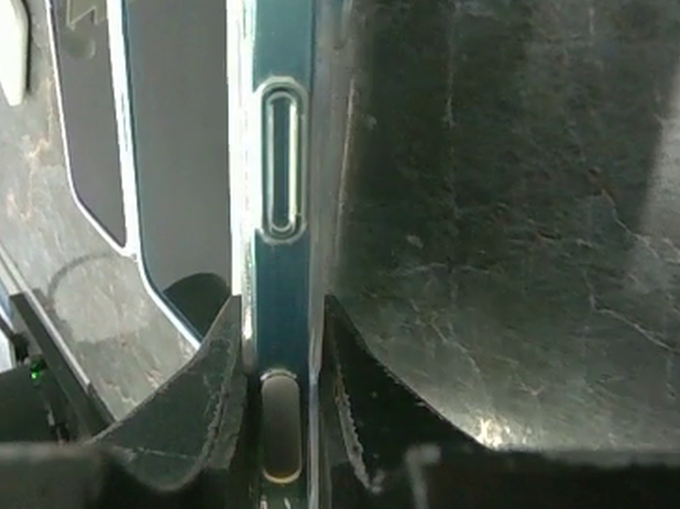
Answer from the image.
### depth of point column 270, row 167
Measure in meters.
It's about 0.086 meters away.

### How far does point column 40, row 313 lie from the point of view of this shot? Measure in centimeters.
Depth: 49.2 centimeters.

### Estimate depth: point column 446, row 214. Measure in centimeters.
It's about 14.0 centimeters away.

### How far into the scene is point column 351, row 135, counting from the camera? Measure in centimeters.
Roughly 15.8 centimeters from the viewpoint.

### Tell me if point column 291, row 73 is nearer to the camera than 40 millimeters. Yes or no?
No.

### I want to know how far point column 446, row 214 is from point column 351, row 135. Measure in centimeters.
Best guess: 3.1 centimeters.

